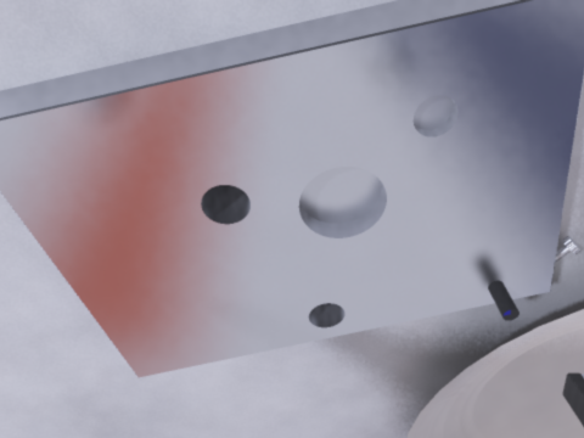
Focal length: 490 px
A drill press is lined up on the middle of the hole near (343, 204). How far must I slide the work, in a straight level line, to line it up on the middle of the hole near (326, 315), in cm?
5

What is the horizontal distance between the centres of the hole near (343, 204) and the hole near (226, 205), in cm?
3

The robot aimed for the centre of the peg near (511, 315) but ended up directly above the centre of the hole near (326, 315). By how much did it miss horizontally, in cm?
6

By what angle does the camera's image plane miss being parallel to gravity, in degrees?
52

